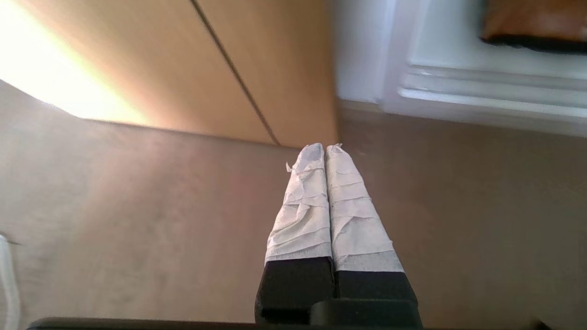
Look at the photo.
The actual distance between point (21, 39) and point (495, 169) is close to 959mm.
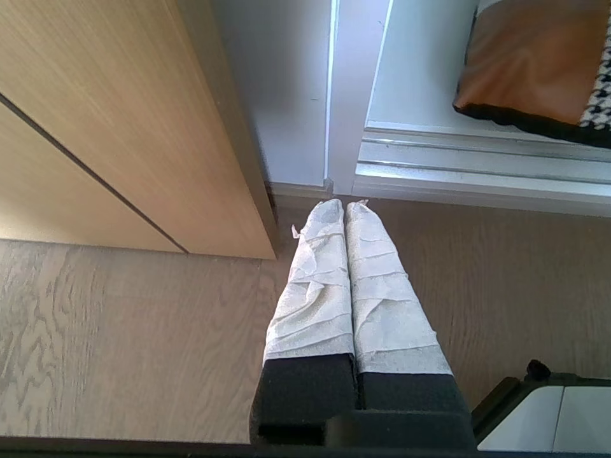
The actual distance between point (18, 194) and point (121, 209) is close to 114mm.
